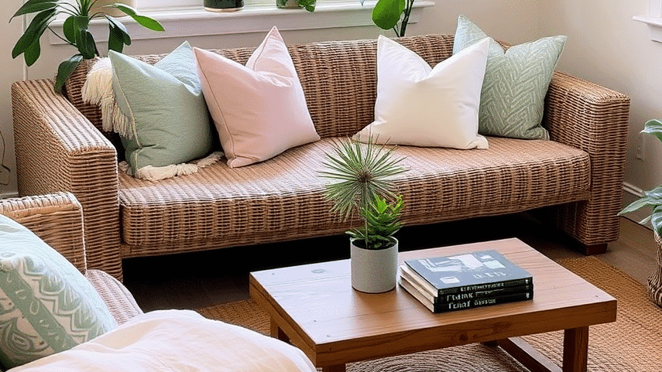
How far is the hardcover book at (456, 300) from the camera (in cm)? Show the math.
Opposite edges: (398, 279), (530, 298)
Real span ~ 34.6 cm
Span in pixels = sqrt((530 - 398)**2 + (298 - 279)**2) = 133 px
Focal length ~ 1070 px
Distance from the camera = focal length * real span / span in pixels = 1070 * 34.6 / 133 = 278.4 cm
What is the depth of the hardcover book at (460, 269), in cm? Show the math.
Opposite edges: (404, 262), (532, 286)
Real span ~ 34.7 cm
Span in pixels = sqrt((532 - 404)**2 + (286 - 262)**2) = 130 px
Distance from the camera = focal length * real span / span in pixels = 1070 * 34.7 / 130 = 285.6 cm
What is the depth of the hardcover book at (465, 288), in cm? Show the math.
Opposite edges: (408, 279), (533, 282)
Real span ~ 32.5 cm
Span in pixels = sqrt((533 - 408)**2 + (282 - 279)**2) = 125 px
Distance from the camera = focal length * real span / span in pixels = 1070 * 32.5 / 125 = 278.2 cm
